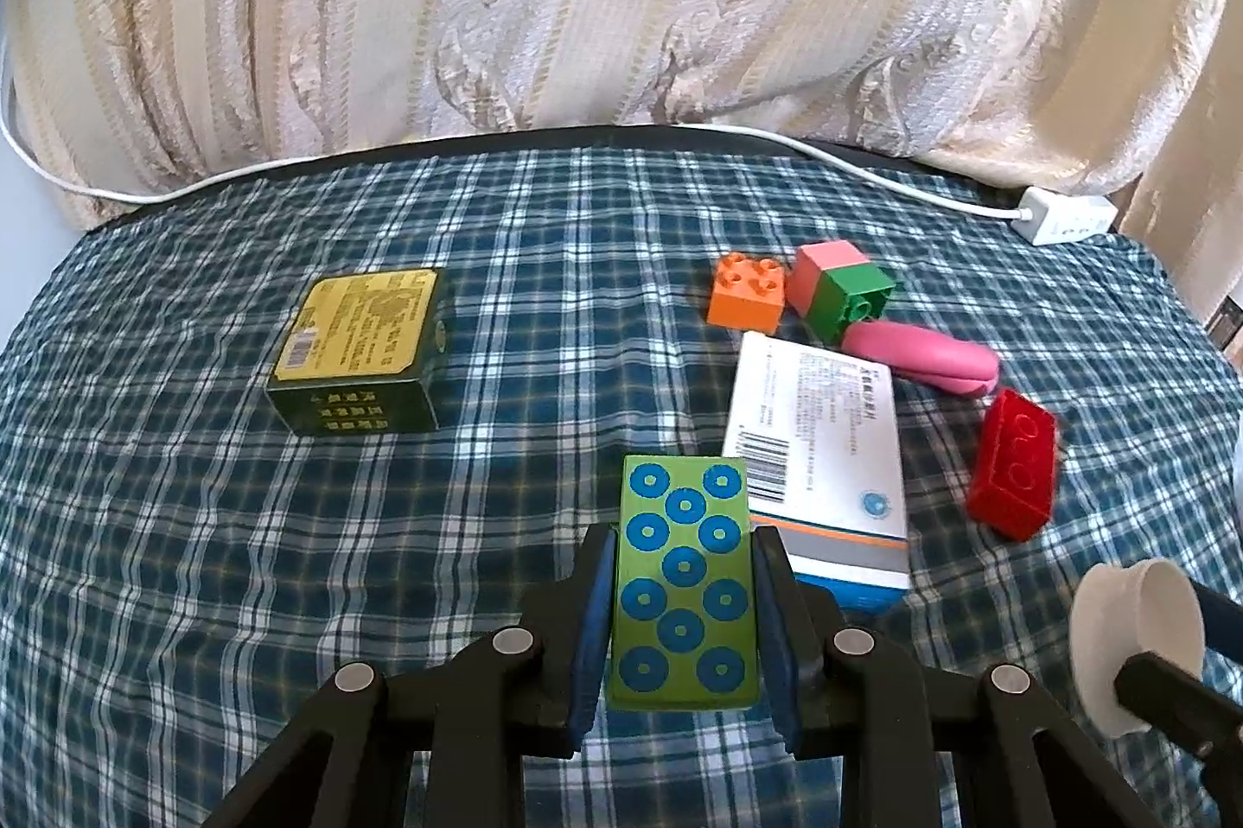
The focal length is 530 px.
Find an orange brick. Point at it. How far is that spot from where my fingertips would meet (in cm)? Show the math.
Where the fingertips would meet: pixel (678, 539), depth ≈ 13.1 cm
Orange brick: pixel (747, 289), depth ≈ 23.4 cm
Ahead = object depth − fingertip depth = 23.4 − 13.1 = 10.3 cm
Right of the fingertips ≈ 3.0 cm
Down from the fingertips ≈ -8.5 cm
Total distance = √(ahead² + right² + down²) = √(10.3² + 3.0² + (-8.5)²) = 13.7 cm
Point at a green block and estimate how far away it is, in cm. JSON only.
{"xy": [685, 585], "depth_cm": 10.9}
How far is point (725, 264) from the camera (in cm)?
24.2
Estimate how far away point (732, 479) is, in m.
0.127
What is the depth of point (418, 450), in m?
0.179
